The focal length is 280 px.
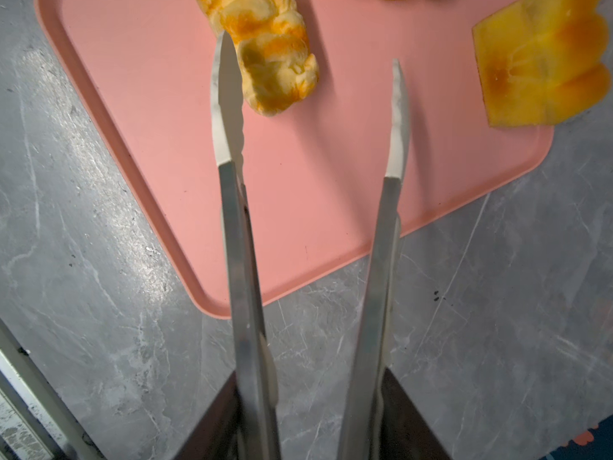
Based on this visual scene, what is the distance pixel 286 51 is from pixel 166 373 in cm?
27.7

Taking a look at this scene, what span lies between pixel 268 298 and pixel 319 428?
0.555 feet

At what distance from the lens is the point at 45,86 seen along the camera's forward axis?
0.198 metres

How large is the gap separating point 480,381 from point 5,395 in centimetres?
48.8

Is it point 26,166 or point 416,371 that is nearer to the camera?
point 26,166

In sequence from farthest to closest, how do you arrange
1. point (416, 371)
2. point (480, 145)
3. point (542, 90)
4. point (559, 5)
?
point (416, 371) → point (480, 145) → point (542, 90) → point (559, 5)

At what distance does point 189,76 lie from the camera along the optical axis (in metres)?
0.213

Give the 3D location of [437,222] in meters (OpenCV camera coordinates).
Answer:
(0.136, -0.007, 0.295)

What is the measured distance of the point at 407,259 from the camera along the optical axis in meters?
0.298

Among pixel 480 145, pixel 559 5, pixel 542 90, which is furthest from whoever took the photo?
pixel 480 145

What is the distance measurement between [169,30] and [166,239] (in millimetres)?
146

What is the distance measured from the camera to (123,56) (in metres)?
0.201

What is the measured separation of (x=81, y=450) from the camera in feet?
0.893

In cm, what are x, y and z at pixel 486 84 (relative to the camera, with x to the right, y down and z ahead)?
(16.7, -12.7, 25.9)

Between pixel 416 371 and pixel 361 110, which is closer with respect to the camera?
pixel 361 110

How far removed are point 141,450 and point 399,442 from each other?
0.319 meters

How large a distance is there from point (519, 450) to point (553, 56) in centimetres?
48.6

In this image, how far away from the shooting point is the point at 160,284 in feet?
0.820

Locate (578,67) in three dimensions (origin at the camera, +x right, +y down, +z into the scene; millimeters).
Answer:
(198, -111, 201)

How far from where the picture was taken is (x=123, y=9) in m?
0.194

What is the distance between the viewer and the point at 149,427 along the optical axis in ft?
0.920

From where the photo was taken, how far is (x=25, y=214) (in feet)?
0.706
